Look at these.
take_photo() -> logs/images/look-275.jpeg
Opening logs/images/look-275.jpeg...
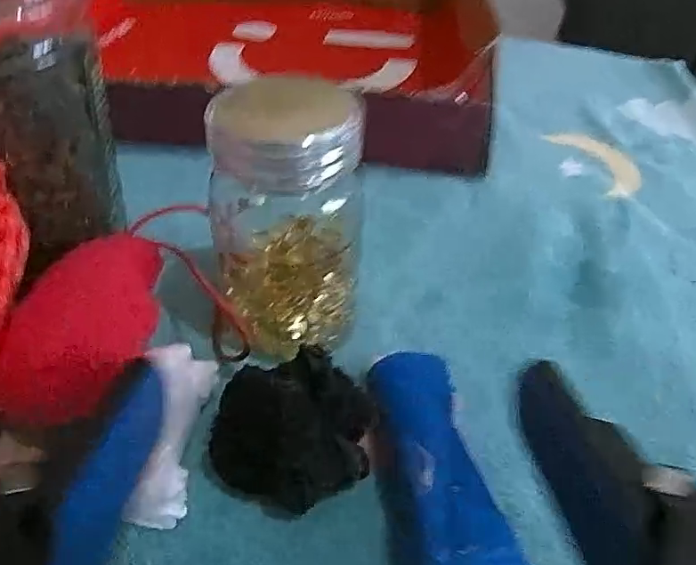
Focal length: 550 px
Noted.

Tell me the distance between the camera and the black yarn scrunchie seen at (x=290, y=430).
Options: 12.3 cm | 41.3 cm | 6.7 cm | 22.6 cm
12.3 cm

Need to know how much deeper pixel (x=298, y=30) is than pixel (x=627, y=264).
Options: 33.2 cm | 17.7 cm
17.7 cm

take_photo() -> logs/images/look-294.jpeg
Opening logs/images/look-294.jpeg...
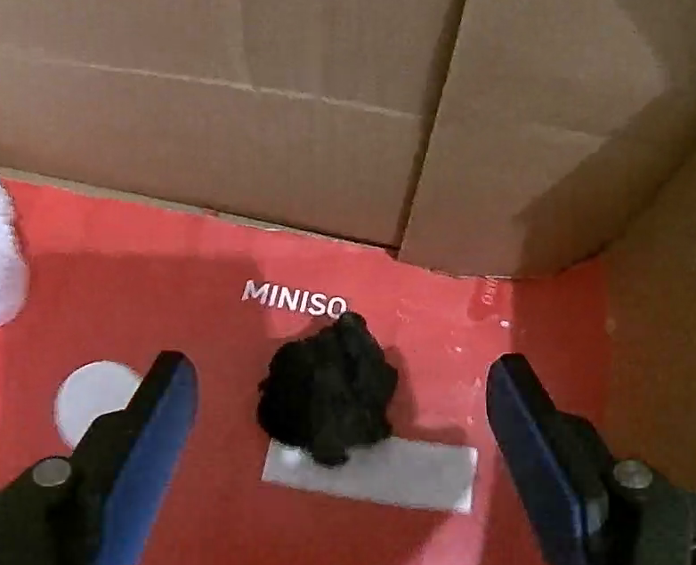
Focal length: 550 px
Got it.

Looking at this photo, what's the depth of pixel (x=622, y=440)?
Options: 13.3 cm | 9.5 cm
13.3 cm

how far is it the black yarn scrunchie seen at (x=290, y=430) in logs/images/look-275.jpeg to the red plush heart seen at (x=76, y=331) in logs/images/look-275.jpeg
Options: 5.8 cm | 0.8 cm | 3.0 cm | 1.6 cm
5.8 cm

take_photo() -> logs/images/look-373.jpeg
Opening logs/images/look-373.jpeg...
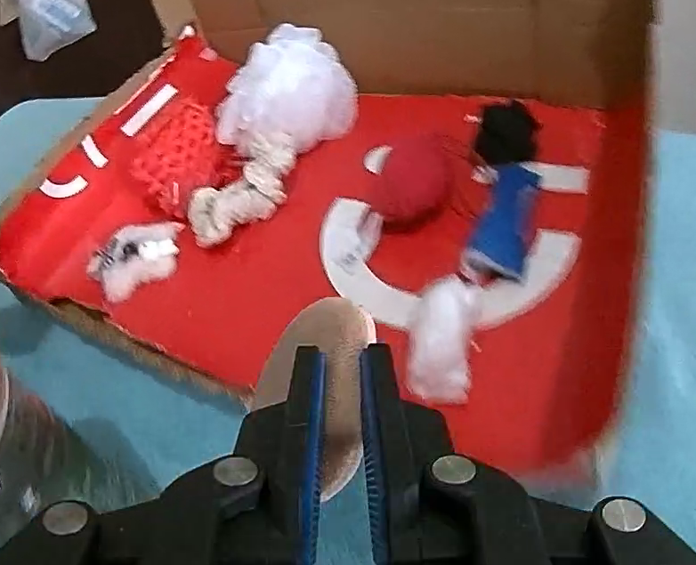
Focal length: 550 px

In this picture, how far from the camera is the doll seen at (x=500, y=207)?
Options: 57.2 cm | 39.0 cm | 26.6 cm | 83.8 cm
26.6 cm

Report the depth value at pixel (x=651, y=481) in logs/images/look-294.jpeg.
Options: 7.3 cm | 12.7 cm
7.3 cm

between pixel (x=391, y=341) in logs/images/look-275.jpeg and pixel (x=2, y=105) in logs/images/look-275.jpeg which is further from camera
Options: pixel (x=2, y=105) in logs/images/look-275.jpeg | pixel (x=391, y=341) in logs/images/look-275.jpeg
pixel (x=391, y=341) in logs/images/look-275.jpeg

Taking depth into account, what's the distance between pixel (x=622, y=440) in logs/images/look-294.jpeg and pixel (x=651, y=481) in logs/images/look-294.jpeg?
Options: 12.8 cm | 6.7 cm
6.7 cm

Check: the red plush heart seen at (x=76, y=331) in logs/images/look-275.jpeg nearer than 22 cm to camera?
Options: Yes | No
Yes

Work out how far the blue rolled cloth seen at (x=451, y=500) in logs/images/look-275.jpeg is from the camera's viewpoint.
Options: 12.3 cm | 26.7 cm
12.3 cm

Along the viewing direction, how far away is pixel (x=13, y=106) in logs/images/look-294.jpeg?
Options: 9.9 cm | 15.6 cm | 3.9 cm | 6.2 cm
15.6 cm

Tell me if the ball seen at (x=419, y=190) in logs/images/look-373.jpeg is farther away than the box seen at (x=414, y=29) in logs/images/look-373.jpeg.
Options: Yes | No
No

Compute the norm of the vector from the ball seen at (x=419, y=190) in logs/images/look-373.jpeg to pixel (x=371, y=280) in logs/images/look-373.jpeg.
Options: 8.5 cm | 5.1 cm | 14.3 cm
5.1 cm

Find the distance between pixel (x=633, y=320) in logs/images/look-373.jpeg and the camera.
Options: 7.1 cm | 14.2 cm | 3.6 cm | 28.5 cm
14.2 cm

